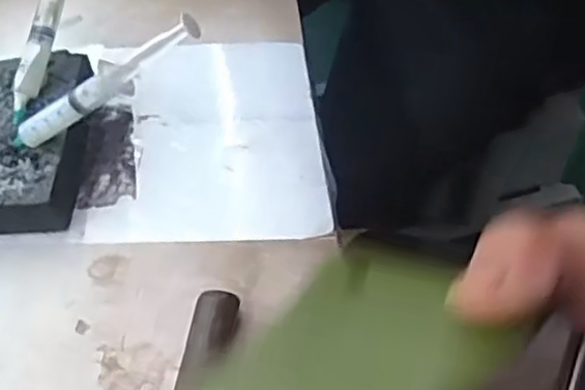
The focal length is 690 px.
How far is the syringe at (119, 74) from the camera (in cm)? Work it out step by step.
Endpoints: (16, 143), (197, 22)
Actual size ≈ 12.7 cm
Apparent size = √((197 − 16)² + (143 − 22)²) = 218 px
Depth = focal length × actual size / apparent size = 690 × 12.7 / 218 = 40.2 cm
